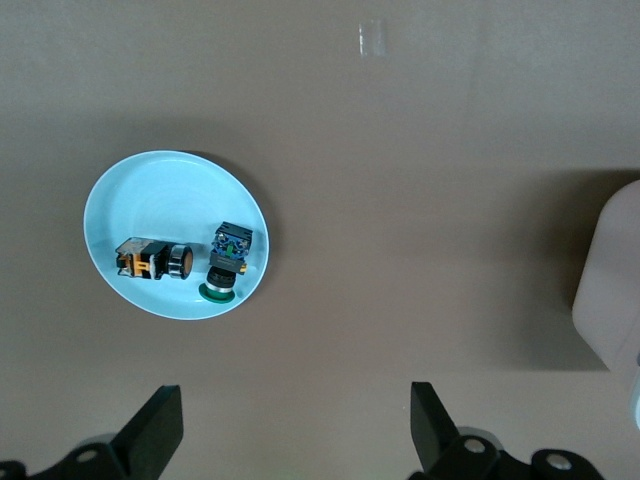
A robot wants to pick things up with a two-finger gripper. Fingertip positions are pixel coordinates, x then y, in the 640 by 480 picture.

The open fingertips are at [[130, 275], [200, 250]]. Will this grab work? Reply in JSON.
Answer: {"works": true}

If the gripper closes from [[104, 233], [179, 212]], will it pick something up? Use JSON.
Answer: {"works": false, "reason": "slips"}

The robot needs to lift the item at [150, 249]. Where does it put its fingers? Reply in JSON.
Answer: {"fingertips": [[158, 229], [163, 280]]}

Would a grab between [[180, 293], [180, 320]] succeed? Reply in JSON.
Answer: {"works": true}

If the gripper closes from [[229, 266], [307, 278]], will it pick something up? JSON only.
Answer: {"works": false, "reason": "finger_hits_object"}

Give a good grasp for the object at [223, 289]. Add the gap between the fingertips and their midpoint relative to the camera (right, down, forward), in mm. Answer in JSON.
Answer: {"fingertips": [[205, 245], [278, 228]], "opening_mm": 79, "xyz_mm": [-85, -7, 402]}

